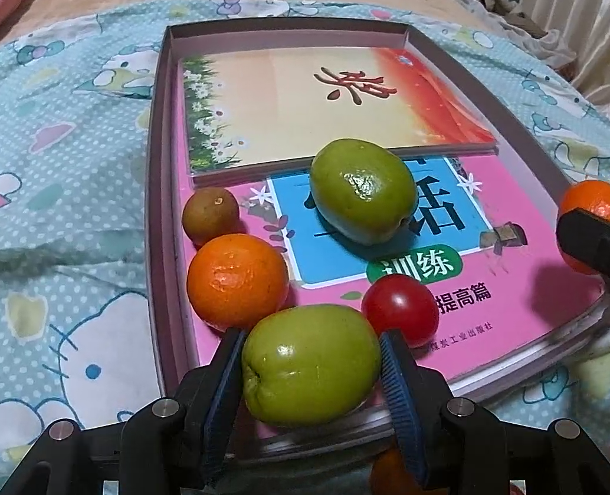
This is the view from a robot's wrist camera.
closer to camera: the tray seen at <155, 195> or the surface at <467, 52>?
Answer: the tray seen at <155, 195>
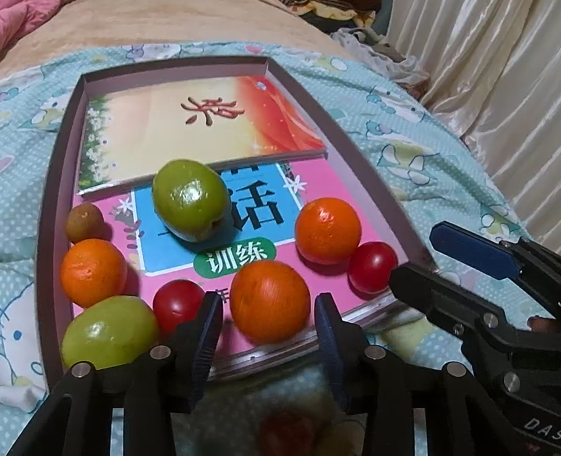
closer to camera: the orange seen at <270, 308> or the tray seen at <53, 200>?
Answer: the orange
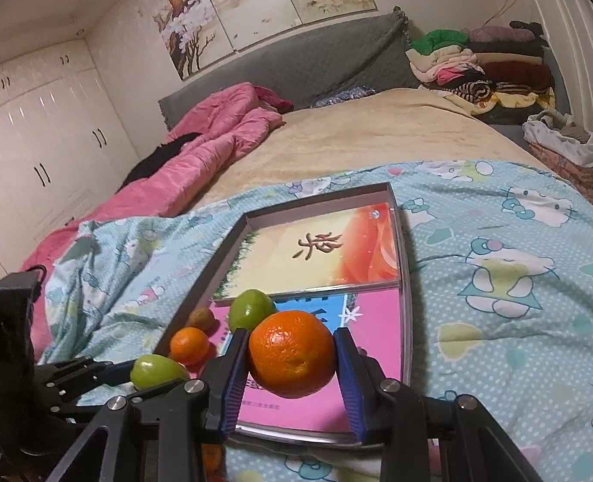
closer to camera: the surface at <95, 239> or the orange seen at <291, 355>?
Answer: the orange seen at <291, 355>
